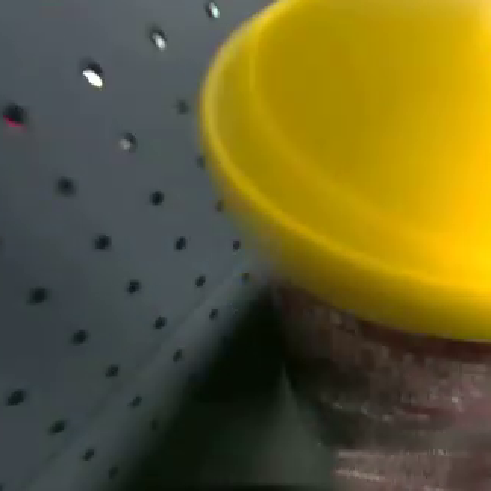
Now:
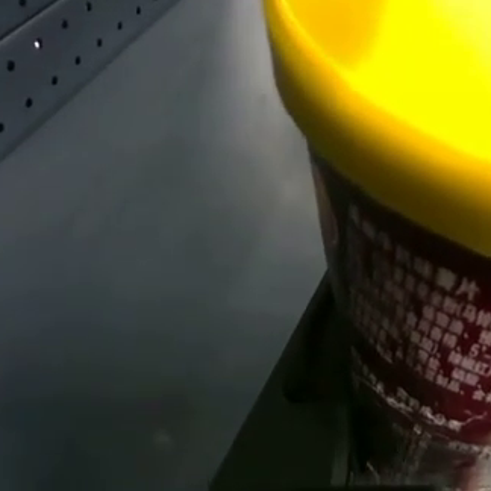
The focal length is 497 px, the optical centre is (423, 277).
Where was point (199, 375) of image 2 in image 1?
out of view
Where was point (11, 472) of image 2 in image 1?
out of view
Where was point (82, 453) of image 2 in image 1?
out of view
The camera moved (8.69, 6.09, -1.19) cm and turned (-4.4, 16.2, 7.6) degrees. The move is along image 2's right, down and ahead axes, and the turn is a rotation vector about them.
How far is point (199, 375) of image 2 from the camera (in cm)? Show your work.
Same point in image 1: out of view, so can't triangulate
Estimated depth ≈ 22.3 cm
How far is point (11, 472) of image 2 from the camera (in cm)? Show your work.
Same point in image 1: out of view, so can't triangulate
Estimated depth ≈ 19.0 cm
